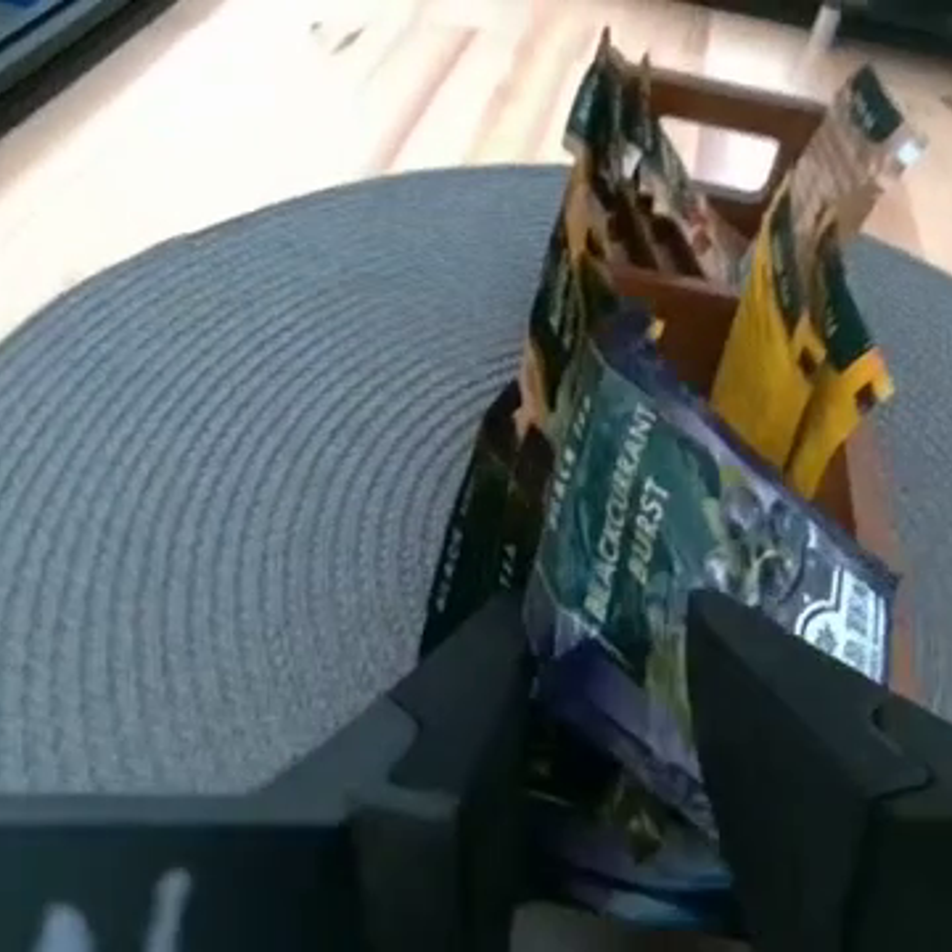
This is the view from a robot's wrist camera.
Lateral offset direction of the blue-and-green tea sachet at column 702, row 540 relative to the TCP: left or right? I'd say right.
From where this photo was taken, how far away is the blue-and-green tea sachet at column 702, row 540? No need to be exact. Its depth is about 0.10m.
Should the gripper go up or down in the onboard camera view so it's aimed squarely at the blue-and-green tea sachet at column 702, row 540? I'd say up.
